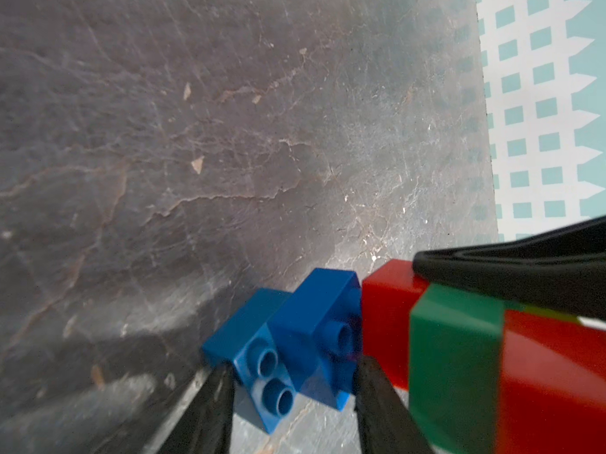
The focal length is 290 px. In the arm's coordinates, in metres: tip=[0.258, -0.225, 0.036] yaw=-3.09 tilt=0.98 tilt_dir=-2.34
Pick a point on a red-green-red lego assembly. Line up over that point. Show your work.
Red-green-red lego assembly: pixel (394, 287)
Going straight down, the gripper lands at: (272, 370)
Gap right in the picture ~ 0.018 m
Gap up in the picture ~ 0.028 m
Picture right, in the arm's axes = (cos(yaw), sin(yaw)) = (cos(-3.09), sin(-3.09)) = (-0.999, -0.052)
Picture up, in the arm's axes = (-sin(yaw), cos(yaw)) = (0.052, -0.999)
Move = gap right * picture right + gap up * picture up = 0.018 * (-0.999, -0.052) + 0.028 * (0.052, -0.999) = (-0.017, -0.029) m
Target = tip + move = (0.258, -0.225) + (-0.017, -0.029) = (0.241, -0.254) m
Distance to move = sqrt((-0.017)**2 + (-0.029)**2) = 0.034 m
Lined up before the move (within 0.02 m)? 0.034 >= 0.02, so no
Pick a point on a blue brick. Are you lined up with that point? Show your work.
Blue brick: pixel (315, 325)
Going straight down, the gripper lands at: (272, 370)
Gap right in the picture ~ 0.004 m
Gap up in the picture ~ 0.016 m
Picture right, in the arm's axes = (cos(yaw), sin(yaw)) = (cos(-3.09), sin(-3.09)) = (-0.999, -0.052)
Picture up, in the arm's axes = (-sin(yaw), cos(yaw)) = (0.052, -0.999)
Move = gap right * picture right + gap up * picture up = 0.004 * (-0.999, -0.052) + 0.016 * (0.052, -0.999) = (-0.003, -0.016) m
Target = tip + move = (0.258, -0.225) + (-0.003, -0.016) = (0.255, -0.241) m
Distance to move = sqrt((-0.003)**2 + (-0.016)**2) = 0.016 m
Lined up (within 0.02 m)? 0.016 < 0.02, so yes
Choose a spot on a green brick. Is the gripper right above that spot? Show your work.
Green brick: pixel (455, 318)
Going straight down, the gripper lands at: (272, 370)
Gap right in the picture ~ 0.010 m
Gap up in the picture ~ 0.023 m
Picture right, in the arm's axes = (cos(yaw), sin(yaw)) = (cos(-3.09), sin(-3.09)) = (-0.999, -0.052)
Picture up, in the arm's axes = (-sin(yaw), cos(yaw)) = (0.052, -0.999)
Move = gap right * picture right + gap up * picture up = 0.010 * (-0.999, -0.052) + 0.023 * (0.052, -0.999) = (-0.009, -0.023) m
Target = tip + move = (0.258, -0.225) + (-0.009, -0.023) = (0.249, -0.248) m
Distance to move = sqrt((-0.009)**2 + (-0.023)**2) = 0.025 m
Lined up (within 0.02 m)? 0.025 >= 0.02, so no
